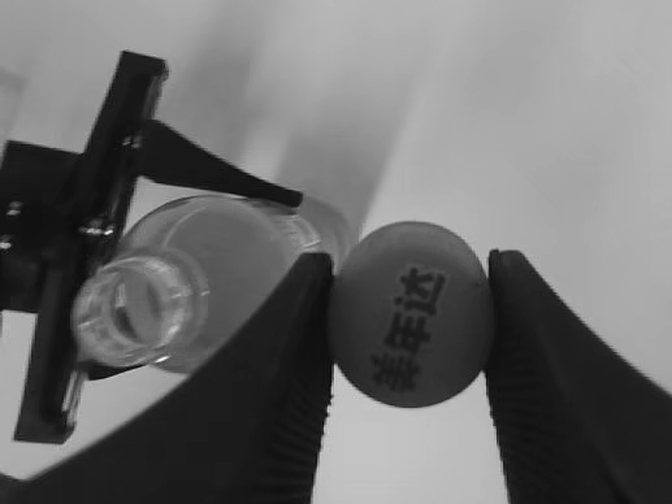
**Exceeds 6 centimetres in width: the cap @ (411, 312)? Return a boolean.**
False

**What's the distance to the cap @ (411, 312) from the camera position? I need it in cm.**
10.2 centimetres

